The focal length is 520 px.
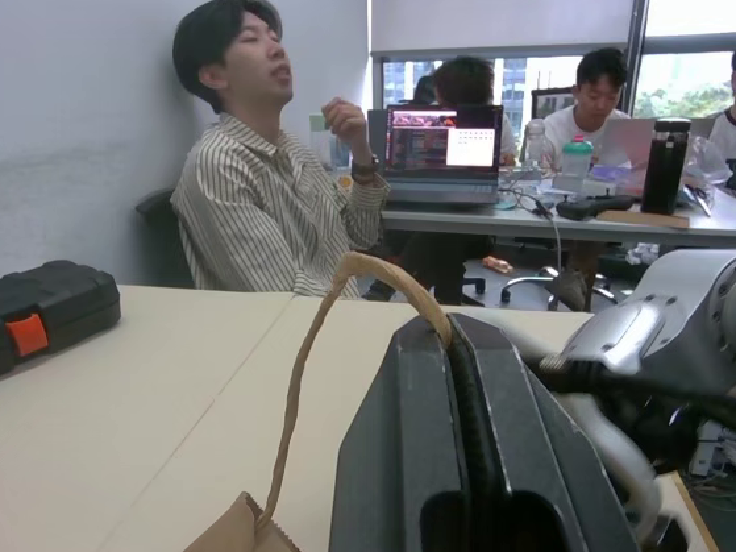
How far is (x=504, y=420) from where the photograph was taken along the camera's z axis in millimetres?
64

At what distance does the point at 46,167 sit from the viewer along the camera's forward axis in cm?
90.4

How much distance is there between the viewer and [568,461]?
0.203 feet

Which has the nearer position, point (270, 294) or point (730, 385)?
point (730, 385)

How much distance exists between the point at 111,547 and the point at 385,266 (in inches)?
15.35

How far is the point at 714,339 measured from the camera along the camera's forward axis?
21.7 centimetres

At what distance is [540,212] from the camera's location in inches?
46.94

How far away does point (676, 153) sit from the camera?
1.064 metres

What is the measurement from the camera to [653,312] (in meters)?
0.233

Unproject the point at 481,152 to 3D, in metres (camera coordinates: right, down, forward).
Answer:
(0.290, -0.316, 1.341)

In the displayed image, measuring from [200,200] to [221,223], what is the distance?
0.055m

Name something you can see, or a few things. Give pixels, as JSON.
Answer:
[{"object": "windows", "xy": [701, 12]}]

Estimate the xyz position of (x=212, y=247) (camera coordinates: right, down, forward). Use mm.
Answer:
(-271, -49, 915)

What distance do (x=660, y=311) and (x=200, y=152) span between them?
2.737 ft

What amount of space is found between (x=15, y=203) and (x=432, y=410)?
3.214ft

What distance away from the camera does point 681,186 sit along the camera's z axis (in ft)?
3.568

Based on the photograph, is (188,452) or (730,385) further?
(188,452)

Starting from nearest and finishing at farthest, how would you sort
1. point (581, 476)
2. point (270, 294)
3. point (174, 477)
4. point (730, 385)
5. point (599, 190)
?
point (581, 476), point (730, 385), point (174, 477), point (270, 294), point (599, 190)
